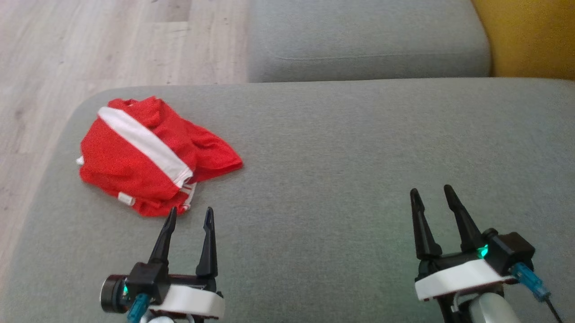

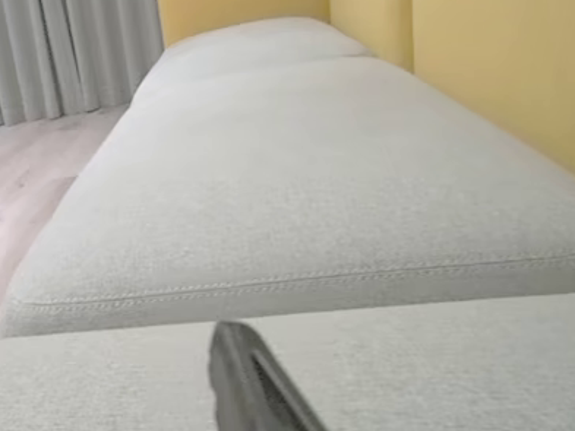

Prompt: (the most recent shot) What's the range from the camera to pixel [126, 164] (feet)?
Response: 3.1 ft

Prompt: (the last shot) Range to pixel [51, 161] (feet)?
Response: 8.8 ft

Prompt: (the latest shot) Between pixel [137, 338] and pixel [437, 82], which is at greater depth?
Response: pixel [437, 82]

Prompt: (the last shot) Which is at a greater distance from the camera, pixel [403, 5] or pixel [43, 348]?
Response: pixel [403, 5]

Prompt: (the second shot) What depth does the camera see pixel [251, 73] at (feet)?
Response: 5.0 ft

